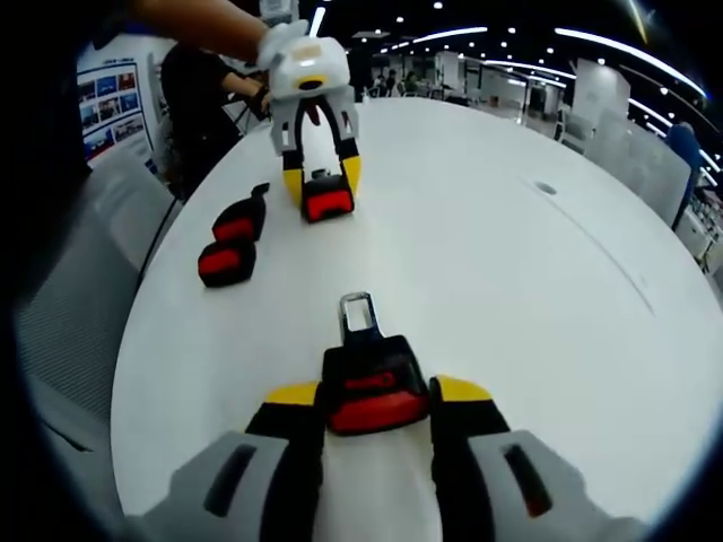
The picture puts pixel x=167, y=238 at a depth of 26.8 cm.
The depth of pixel x=530, y=373 is 11.9 cm.
Pixel x=244, y=137 lies at roughly 76.3 cm from the camera.
Depth-wise, pixel x=174, y=355 exceeds pixel x=346, y=420 by 4.5 cm.
From the lens, pixel x=259, y=183 is about 34.2 cm away.
